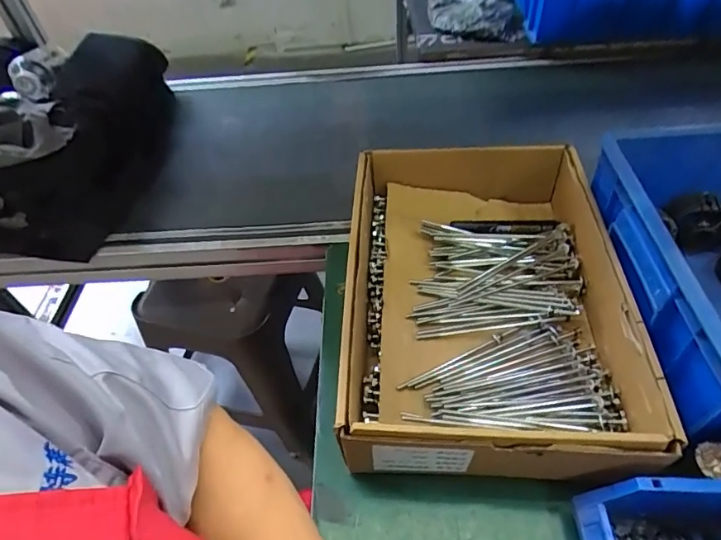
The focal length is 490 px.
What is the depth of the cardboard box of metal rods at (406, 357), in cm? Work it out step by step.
Edges: (334, 429), (684, 429)
True span ≈ 37.6 cm
Span in pixels = 684 − 334 = 350 px
Distance = focal length × true span ÷ span in pixels = 490 × 37.6 ÷ 350 = 52.6 cm
